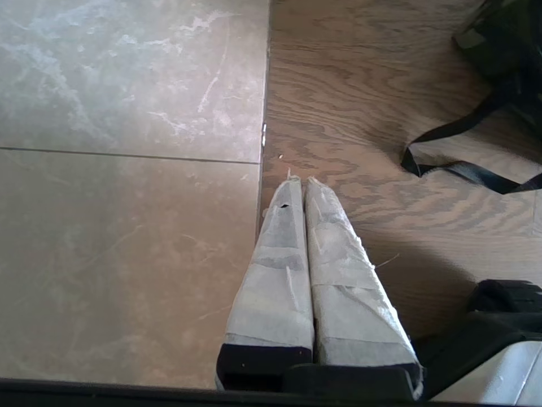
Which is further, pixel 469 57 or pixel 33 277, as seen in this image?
pixel 33 277

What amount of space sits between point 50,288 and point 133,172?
0.242m

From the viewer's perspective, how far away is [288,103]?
57.6 cm

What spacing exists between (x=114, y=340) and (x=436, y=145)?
2.019 feet

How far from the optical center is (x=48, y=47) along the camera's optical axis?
1.900 feet

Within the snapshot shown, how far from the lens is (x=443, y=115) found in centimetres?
57.1

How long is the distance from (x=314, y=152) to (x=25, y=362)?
604mm

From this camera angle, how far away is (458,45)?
564 mm

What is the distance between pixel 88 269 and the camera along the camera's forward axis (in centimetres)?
59.3

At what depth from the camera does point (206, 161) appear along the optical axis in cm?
58.1

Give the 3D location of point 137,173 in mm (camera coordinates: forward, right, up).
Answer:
(583, -215, 48)

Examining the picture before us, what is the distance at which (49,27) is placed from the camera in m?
0.578

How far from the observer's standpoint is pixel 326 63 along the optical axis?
572 mm

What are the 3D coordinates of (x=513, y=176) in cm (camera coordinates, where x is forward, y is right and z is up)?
(57.2, 38.6, 4.4)

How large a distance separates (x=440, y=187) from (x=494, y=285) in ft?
0.536

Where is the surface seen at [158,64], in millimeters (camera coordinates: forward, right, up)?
(577, -179, 223)

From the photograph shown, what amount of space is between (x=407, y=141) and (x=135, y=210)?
1.485 ft

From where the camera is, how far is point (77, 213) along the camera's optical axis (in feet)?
1.932

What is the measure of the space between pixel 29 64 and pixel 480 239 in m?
0.783
